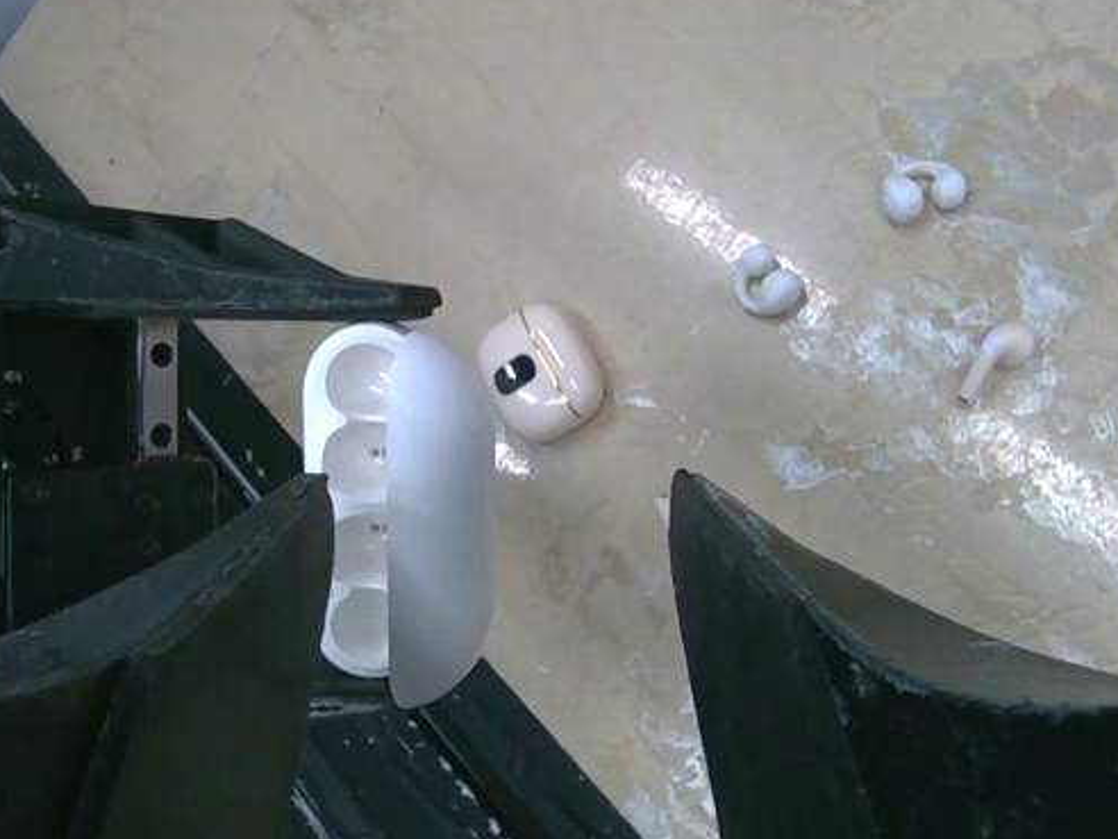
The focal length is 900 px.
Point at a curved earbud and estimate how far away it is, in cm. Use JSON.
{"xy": [778, 292], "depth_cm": 33.0}
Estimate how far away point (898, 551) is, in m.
0.309
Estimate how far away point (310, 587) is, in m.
0.128
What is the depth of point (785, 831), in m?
0.086
